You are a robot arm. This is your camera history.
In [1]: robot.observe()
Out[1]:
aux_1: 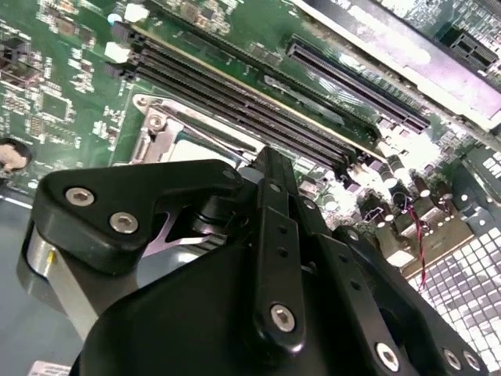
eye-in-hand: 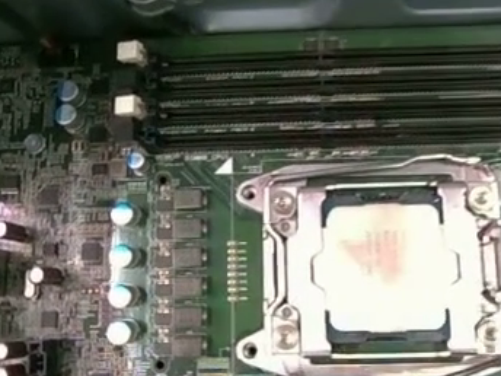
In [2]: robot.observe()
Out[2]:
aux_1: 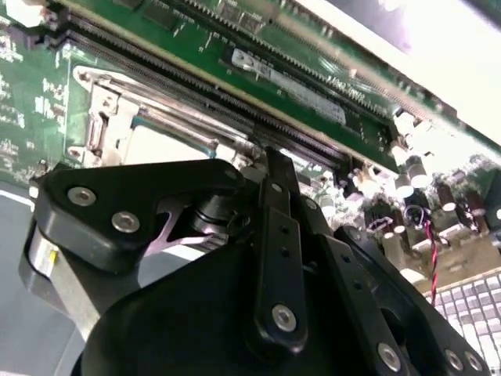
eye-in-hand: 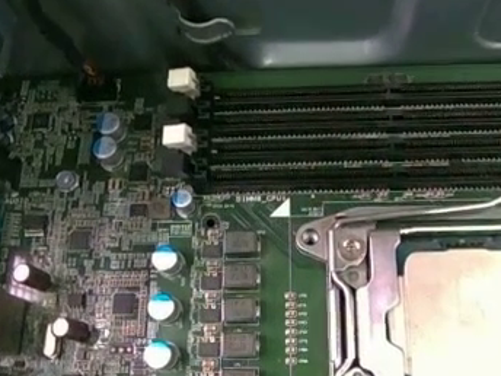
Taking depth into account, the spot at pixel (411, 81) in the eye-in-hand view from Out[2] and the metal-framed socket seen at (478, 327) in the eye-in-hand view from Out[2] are 0.087 metres apart.
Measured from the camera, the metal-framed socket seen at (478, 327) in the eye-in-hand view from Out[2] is 0.162 metres away.
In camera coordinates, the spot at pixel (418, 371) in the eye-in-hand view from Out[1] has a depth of 0.194 metres.
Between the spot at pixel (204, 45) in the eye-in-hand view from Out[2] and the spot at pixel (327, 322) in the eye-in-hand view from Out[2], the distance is 0.101 metres.
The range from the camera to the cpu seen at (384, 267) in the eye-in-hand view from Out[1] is 0.196 metres.
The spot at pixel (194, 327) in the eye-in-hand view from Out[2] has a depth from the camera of 0.179 metres.
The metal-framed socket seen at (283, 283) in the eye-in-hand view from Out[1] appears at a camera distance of 0.201 metres.
